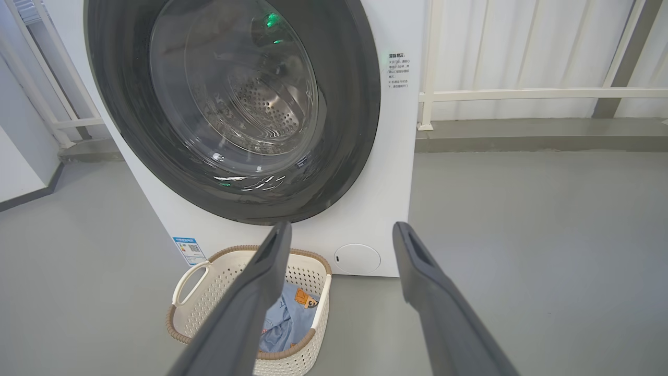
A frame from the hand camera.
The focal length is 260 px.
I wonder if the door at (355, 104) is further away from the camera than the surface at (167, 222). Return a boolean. False
